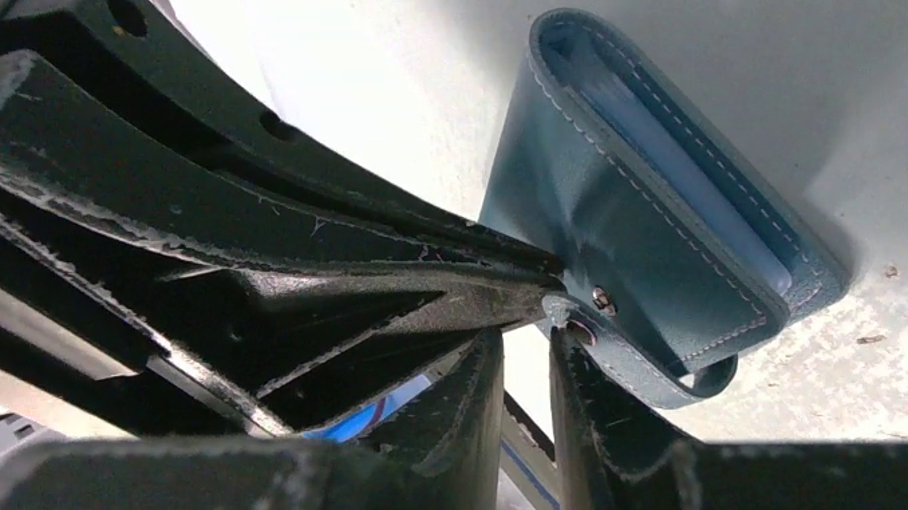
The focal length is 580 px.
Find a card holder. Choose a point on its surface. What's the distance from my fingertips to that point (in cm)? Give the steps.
Where the fingertips would meet: pixel (526, 335), depth ≈ 14.9 cm
Card holder: pixel (624, 186), depth ≈ 11.1 cm
Ahead = object depth - fingertip depth = 11.1 - 14.9 = -3.8 cm
Right of the fingertips ≈ 1.9 cm
Down from the fingertips ≈ -3.3 cm
Distance = sqrt(ahead^2 + right^2 + down^2) = sqrt((-3.8)^2 + 1.9^2 + (-3.3)^2) = 5.4 cm
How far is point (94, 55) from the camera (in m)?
0.099
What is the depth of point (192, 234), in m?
0.096
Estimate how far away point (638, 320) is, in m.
0.133
